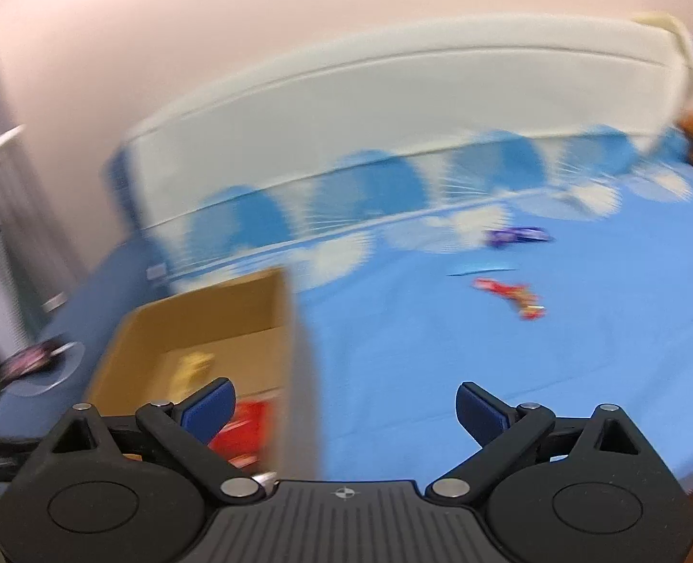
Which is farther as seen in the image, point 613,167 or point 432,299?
point 613,167

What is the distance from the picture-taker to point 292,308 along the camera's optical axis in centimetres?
44.1

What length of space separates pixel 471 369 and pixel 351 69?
604 millimetres

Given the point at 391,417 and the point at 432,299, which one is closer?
the point at 391,417

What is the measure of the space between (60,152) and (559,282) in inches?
52.42

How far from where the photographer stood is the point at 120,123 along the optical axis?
0.788 meters

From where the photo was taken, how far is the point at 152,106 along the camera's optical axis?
77.5 centimetres

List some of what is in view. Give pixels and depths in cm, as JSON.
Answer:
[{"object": "light blue strip", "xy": [482, 269], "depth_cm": 57.5}, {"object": "open blue bedsheet", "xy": [446, 361], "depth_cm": 44.8}, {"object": "red snack bar", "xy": [510, 297], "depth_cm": 50.3}, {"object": "purple wrapper", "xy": [518, 236], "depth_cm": 60.1}]

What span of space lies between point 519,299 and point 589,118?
21.81 inches

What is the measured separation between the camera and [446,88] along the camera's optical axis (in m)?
0.657

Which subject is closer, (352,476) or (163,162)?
(352,476)

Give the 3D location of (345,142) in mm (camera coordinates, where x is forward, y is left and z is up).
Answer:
(704, 3, 287)

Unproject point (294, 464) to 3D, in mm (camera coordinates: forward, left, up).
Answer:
(290, 47, -164)

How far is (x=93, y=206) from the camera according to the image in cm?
91.3

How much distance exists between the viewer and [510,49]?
610 millimetres

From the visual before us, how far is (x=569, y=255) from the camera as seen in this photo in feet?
1.751

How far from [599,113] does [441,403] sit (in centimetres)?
78.8

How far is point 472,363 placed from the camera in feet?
1.419
